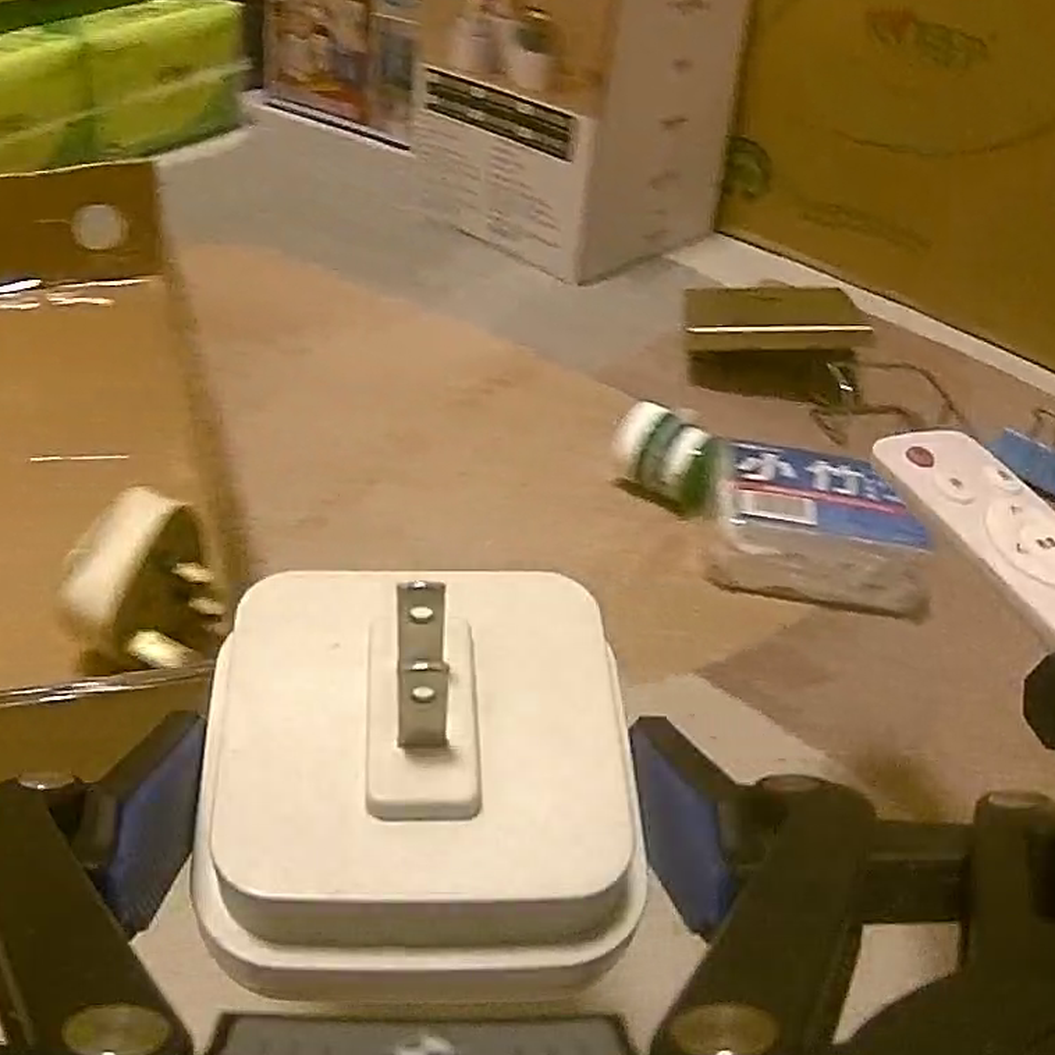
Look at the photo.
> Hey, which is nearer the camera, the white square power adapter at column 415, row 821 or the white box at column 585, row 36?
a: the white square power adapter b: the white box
a
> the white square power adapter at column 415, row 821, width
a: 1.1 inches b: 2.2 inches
b
